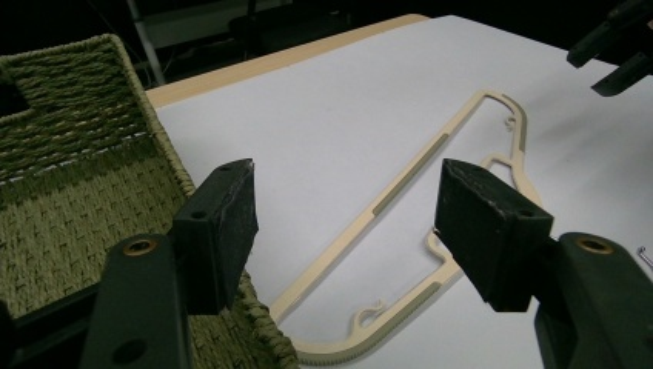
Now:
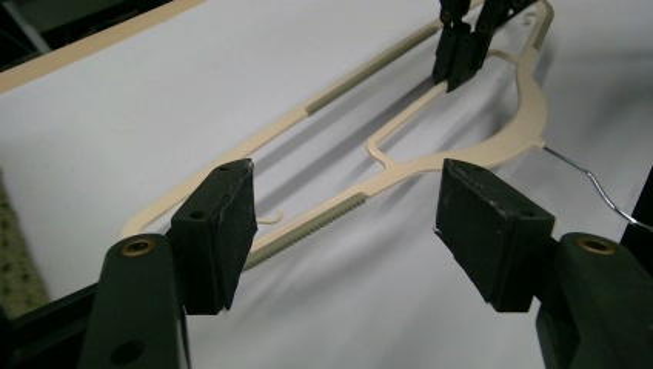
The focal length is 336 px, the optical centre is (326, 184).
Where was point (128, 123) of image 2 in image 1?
[263, 143]
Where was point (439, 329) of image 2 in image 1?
[500, 341]
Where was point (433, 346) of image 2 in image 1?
[494, 351]
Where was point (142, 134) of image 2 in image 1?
[273, 153]
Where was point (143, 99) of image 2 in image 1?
[274, 126]
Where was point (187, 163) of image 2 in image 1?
[308, 181]
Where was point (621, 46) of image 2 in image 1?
out of view
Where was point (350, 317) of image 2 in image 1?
[431, 317]
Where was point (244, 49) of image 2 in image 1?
[352, 100]
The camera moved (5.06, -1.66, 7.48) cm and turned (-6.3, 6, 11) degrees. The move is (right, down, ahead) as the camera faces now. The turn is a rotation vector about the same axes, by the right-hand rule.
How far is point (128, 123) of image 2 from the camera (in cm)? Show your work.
In image 1: (263, 143)
Lens distortion: small
With the camera's turn undone = (263, 143) rotated by (6.3, -6, -11) degrees = (214, 120)
Parallax in x = 214 - 128 = 86 px
Pixels from centre = 214 - 326 = -112 px
Depth = (focal length × move right - pixels from centre × move ahead) / parallax = (336 × 5.06 - (-112) × 7.48) / 86 = (1700.16 - (-837.76)) / 86 = 2537.92 / 86 = 29.5 cm
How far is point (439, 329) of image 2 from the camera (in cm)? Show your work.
In image 1: (500, 341)
Lens distortion: small
With the camera's turn undone = (500, 341) rotated by (6.3, -6, -11) degrees = (473, 263)
Parallax in y = 263 - 329 = -66 px
Pixels from centre = 263 - 184 = 79 px
Depth = (focal length × move down - pixels from centre × move ahead) / parallax = (336 × (-1.66) - 79 × 7.48) / (-66) = (-557.76 - 590.92) / (-66) = -1148.68 / (-66) = 17.4 cm
